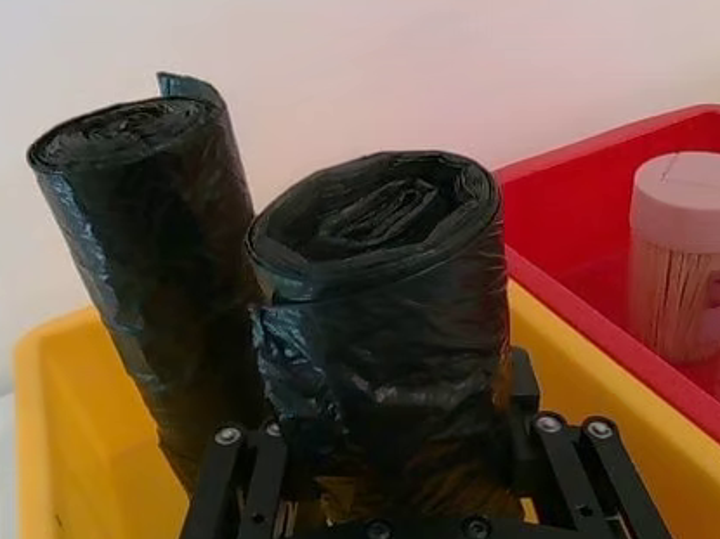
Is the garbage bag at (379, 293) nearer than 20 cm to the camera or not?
Yes
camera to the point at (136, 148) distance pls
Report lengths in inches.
About 6.7 in
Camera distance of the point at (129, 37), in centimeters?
About 32.2 cm
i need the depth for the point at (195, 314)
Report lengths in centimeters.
About 19.1 cm
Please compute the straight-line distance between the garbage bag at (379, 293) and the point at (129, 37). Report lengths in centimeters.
About 25.1 cm
